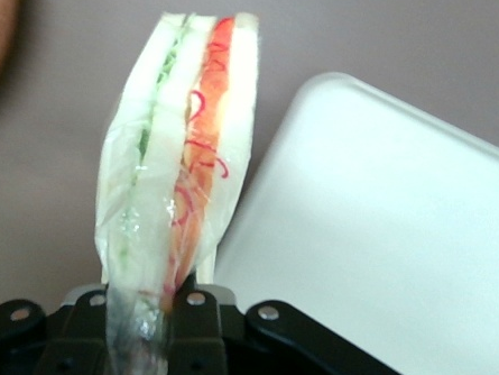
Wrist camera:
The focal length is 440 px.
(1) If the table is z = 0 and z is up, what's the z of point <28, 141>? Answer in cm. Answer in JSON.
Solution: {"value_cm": 0.0}
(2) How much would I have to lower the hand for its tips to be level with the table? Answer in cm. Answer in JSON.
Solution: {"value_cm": 22.3}
